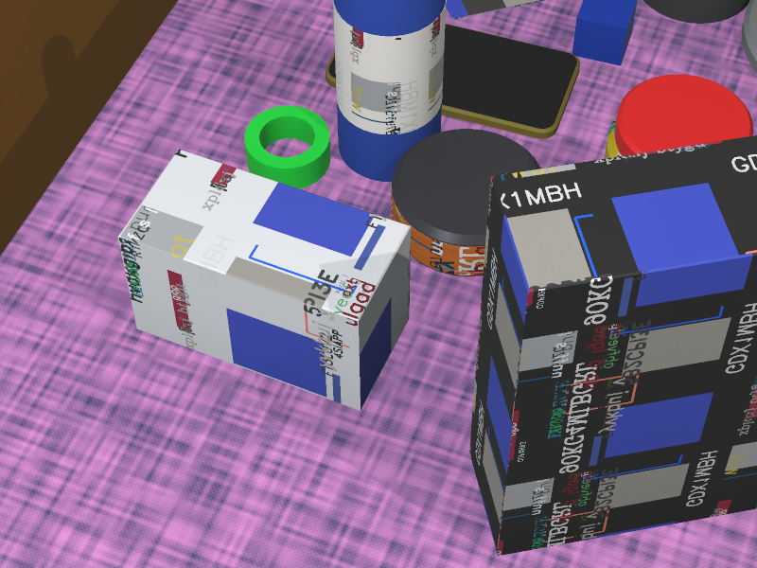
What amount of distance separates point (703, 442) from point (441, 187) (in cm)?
22.4

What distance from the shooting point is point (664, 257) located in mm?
626

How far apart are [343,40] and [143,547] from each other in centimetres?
28.5

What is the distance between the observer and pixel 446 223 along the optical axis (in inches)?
34.15

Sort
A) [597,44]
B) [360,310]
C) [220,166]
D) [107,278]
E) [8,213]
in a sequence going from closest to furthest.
[360,310] → [220,166] → [107,278] → [597,44] → [8,213]

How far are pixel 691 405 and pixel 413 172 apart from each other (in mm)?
245

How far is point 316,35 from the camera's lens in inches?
39.60

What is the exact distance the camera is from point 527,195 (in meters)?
0.645

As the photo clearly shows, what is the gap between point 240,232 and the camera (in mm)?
807

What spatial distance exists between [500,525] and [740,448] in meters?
0.118

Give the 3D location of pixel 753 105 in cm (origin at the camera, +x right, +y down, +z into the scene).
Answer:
(22.5, -10.7, 96.8)

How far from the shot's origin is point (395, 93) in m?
0.874

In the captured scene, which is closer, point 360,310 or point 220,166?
point 360,310

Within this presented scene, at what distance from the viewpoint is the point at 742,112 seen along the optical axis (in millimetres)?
806

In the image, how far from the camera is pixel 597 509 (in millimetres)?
767

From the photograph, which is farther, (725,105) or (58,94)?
(58,94)

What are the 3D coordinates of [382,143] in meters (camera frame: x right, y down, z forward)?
(0.002, -0.079, 0.906)
